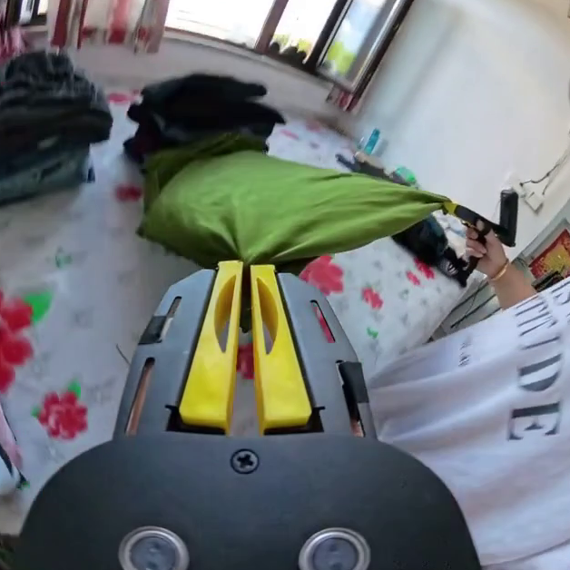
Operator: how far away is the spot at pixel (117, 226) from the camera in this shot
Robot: 553 mm
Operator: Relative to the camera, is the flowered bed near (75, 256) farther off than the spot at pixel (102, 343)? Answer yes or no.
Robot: yes
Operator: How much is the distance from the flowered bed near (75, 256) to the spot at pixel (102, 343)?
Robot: 229 mm
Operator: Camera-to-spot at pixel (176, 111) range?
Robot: 503 mm
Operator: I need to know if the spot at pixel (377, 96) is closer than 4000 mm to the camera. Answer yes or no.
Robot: yes
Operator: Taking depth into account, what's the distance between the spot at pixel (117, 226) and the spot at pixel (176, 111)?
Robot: 334 mm
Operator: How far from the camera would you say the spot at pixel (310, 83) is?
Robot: 1982 mm
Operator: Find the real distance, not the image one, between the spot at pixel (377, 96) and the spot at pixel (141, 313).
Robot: 2754 mm
